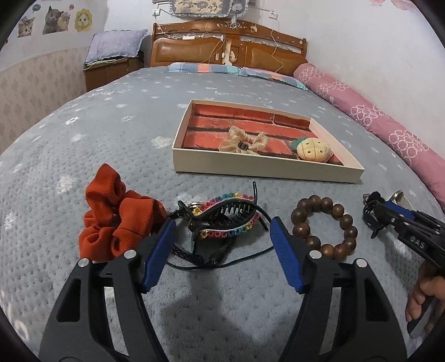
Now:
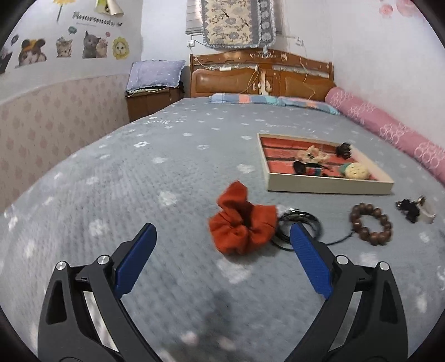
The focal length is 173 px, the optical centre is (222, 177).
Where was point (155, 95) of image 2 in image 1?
[113, 66]
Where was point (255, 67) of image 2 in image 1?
[221, 37]
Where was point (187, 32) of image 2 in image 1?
[154, 1]
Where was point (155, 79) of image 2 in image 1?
[115, 49]
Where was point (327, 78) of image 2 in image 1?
[298, 53]
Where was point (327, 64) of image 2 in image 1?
[301, 40]
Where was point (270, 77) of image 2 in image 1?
[236, 47]
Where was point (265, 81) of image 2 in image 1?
[230, 51]
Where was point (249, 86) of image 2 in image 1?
[212, 55]
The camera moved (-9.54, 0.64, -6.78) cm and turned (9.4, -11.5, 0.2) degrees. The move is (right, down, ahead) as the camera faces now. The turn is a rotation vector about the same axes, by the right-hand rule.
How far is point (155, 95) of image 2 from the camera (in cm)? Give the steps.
Same point in image 1: (113, 66)
Lens distortion: too large to triangulate
Depth by eye ≈ 162.8 cm
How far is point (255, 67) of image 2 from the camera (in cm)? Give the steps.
Same point in image 1: (221, 37)
Lens distortion: too large to triangulate
Depth by eye ≈ 167.4 cm
